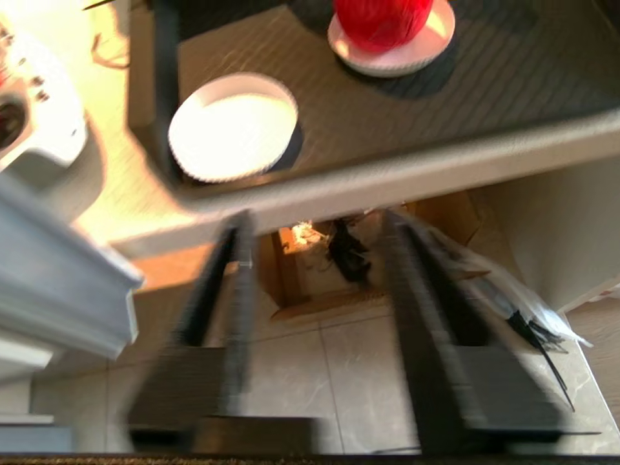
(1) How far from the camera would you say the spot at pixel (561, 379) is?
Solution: 1.008 m
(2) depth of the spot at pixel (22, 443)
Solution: 0.928 m
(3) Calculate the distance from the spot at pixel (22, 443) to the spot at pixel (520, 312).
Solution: 1.227 m
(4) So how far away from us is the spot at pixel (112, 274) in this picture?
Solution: 0.337 m
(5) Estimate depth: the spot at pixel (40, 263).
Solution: 0.255 m
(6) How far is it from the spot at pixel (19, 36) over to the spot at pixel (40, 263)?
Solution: 0.262 m
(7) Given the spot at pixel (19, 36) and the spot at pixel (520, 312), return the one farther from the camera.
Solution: the spot at pixel (520, 312)
